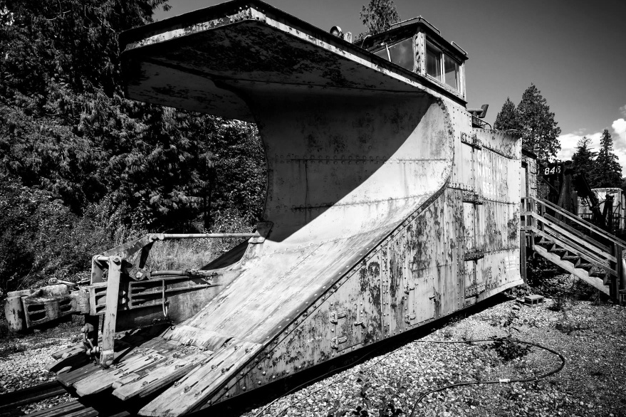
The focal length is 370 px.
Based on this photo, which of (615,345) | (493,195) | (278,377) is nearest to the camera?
(278,377)

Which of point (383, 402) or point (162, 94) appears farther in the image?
point (162, 94)

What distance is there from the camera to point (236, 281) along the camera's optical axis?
6.04 m

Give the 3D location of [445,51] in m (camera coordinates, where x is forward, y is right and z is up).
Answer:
(8.09, 2.84, 3.37)

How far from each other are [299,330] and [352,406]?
98 cm

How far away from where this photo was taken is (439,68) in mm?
7886

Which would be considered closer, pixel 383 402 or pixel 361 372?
pixel 383 402

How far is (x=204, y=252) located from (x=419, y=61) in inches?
216

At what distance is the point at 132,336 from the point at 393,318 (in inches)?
150

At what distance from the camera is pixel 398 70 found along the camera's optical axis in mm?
5703

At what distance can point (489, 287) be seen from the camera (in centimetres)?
769

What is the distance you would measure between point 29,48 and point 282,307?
15.4 m

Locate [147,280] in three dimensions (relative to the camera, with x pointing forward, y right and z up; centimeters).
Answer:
(473, -212, -92)

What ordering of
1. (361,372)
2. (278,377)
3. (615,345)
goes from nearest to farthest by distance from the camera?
(278,377)
(361,372)
(615,345)

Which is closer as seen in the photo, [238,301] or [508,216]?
[238,301]

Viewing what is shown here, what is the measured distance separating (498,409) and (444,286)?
2402 mm

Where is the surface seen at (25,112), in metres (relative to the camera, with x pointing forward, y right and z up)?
(13.94, -10.83, 3.62)

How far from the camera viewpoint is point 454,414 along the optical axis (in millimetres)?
3777

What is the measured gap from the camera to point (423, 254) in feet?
18.5

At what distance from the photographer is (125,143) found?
46.6 ft

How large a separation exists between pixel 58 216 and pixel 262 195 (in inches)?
458

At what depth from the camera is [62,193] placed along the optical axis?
1332 centimetres

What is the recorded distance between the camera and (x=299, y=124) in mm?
6980
